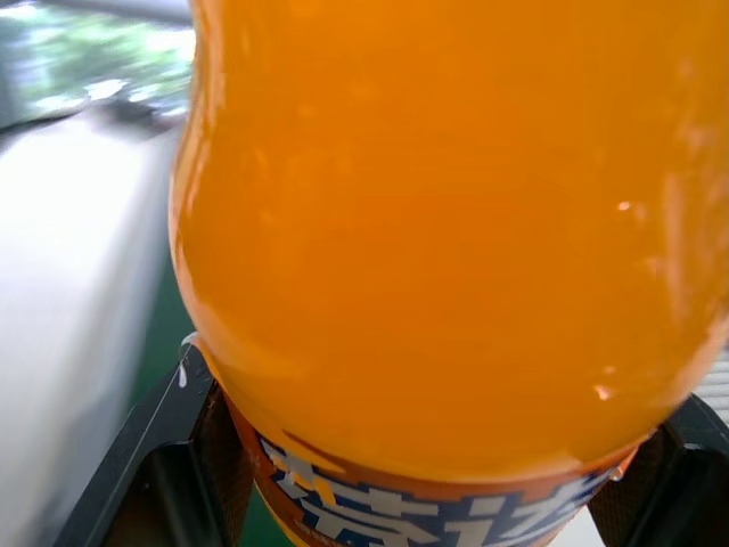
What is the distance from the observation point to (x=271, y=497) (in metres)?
0.070

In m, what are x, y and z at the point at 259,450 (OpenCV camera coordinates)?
(-0.015, 0.025, 0.063)

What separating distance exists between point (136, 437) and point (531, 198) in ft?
0.194

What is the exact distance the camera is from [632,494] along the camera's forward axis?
0.069m

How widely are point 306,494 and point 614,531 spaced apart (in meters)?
0.051

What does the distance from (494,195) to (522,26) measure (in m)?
0.016

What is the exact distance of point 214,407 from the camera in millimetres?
66

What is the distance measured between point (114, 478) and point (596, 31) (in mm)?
75

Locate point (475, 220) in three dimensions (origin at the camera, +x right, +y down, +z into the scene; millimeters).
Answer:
(12, -6, 47)

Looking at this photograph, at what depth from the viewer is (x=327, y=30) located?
4.9 cm

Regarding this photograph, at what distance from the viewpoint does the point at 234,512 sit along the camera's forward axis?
7.3cm

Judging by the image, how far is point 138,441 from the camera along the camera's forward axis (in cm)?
6.1

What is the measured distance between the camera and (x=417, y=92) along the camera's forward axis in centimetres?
4.7

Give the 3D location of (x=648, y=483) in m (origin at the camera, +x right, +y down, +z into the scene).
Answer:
(0.042, 0.031, 0.066)

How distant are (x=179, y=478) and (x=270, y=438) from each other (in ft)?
0.054

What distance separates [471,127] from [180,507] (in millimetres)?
64

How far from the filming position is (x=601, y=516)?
0.075m

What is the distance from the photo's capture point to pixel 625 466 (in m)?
0.069
